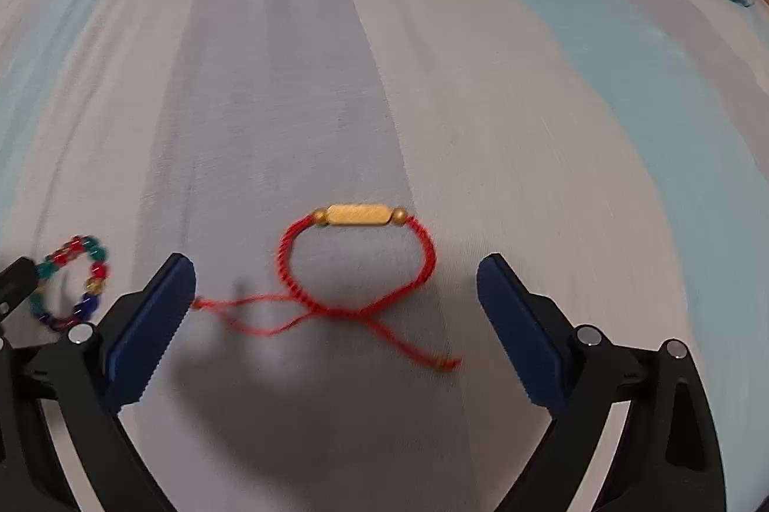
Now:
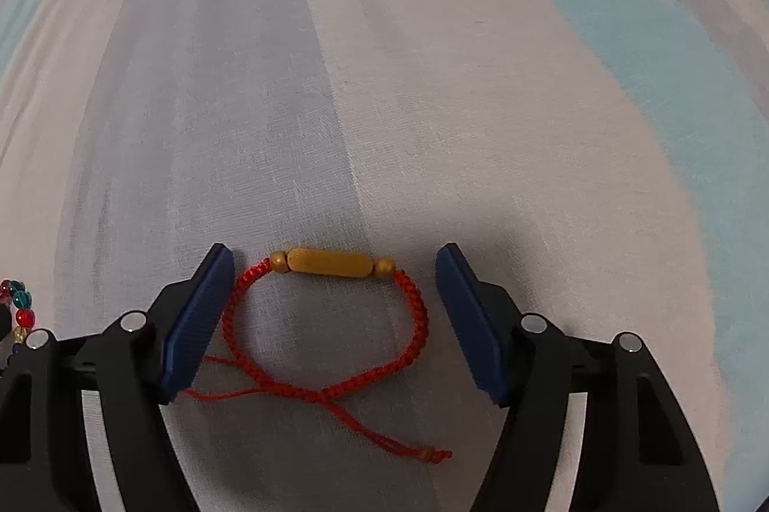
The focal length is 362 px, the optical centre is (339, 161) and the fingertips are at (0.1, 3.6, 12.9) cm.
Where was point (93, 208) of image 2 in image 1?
[180, 177]
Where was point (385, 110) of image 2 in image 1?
[427, 114]
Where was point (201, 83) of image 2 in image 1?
[275, 83]
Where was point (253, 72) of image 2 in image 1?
[321, 78]
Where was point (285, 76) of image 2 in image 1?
[348, 83]
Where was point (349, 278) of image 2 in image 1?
[374, 225]
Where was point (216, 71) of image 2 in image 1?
[289, 75]
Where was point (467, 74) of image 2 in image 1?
[488, 92]
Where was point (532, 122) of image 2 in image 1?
[537, 131]
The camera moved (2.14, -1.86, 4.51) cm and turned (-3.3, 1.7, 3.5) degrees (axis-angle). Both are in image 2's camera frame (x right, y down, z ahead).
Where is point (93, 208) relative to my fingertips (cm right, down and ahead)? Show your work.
In image 1: (180, 177)
Lens distortion: too large to triangulate
Depth ≈ 14.0 cm
Right of the camera ≈ -11.6 cm
Down from the camera ≈ 2.2 cm
Offset = (right, down, depth) - fingertips = (-11.6, 2.2, 14.0) - (0.1, 3.6, 12.9) = (-11.7, -1.4, 1.1) cm
Would closing now pinch that exact spot? no
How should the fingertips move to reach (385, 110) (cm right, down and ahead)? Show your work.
In image 1: (427, 114)
Lens distortion: small
With the camera's turn undone = (427, 114) rotated by (3.3, -1.7, -3.5) degrees = (413, 88)
Parallax in x = 413 - 385 = 28 px
Pixels from centre = 413 - 339 = 74 px
Depth = (focal length * move right - pixels from centre * move ahead) / parallax = (362 * 2.14 - 74 * 4.51) / 28 = (774.68 - 333.74) / 28 = 440.94 / 28 = 15.7 cm
Right of the camera = (x - centre x) * depth / focal length = (385 - 339) * 15.7 / 362 = 2.0 cm
Down from the camera = (y - centre y) * depth / focal length = (110 - 161) * 15.7 / 362 = -2.2 cm
Offset = (right, down, depth) - fingertips = (2.0, -2.2, 15.7) - (0.1, 3.6, 12.9) = (1.9, -5.8, 2.8) cm
Would closing now pinch that exact spot? no
